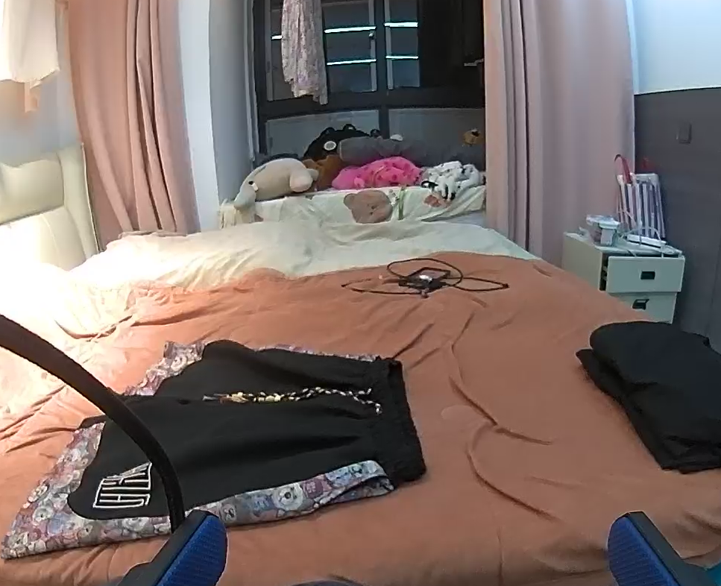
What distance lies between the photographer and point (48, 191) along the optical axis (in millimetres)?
1719

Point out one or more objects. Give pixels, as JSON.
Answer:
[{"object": "bed", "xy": [571, 476]}]

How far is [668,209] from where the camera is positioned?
1911mm

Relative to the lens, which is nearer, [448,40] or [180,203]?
[180,203]

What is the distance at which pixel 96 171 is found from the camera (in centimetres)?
194.4

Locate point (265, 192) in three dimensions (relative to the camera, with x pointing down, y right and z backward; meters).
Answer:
(-0.462, -0.430, -2.090)

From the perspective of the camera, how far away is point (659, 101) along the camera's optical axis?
1.866 metres

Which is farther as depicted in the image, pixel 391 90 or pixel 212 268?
pixel 391 90

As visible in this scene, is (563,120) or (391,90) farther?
(391,90)

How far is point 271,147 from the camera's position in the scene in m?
2.795

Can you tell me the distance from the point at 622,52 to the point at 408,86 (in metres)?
1.371

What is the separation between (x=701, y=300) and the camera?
5.499ft

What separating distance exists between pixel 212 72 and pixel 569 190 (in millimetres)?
1597

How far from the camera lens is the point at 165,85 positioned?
1.785 m

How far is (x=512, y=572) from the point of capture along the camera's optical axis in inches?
13.56

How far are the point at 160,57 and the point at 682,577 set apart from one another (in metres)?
2.205

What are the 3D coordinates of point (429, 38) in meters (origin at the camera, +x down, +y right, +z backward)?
(-1.641, 0.377, -2.677)

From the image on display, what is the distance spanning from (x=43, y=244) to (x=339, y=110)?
1840 millimetres
